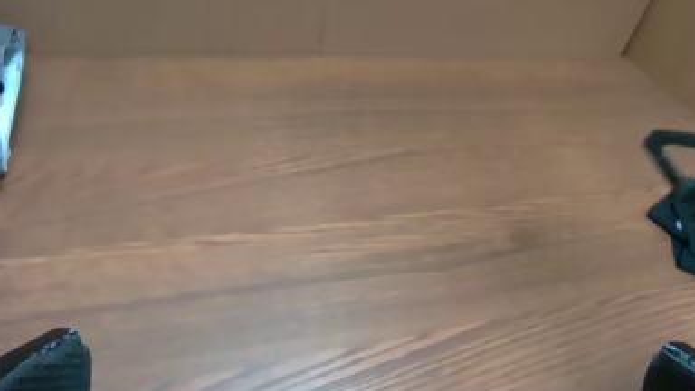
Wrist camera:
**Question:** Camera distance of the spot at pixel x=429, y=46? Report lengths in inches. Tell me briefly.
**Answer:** It's roughly 40.7 inches from the lens.

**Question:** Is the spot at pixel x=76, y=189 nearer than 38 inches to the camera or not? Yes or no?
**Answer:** Yes

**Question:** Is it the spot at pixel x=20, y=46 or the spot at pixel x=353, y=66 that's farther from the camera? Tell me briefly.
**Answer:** The spot at pixel x=353, y=66 is deeper.

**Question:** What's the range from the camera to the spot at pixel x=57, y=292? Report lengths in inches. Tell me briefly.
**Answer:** 22.7 inches, roughly.

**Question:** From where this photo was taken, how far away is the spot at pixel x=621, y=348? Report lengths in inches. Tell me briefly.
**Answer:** Looks like 25.6 inches.

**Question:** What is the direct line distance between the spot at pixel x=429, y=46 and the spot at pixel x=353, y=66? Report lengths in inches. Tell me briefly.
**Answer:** Best guess: 6.2 inches.

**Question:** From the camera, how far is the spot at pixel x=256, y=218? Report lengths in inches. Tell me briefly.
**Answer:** The spot at pixel x=256, y=218 sits about 27.3 inches away.

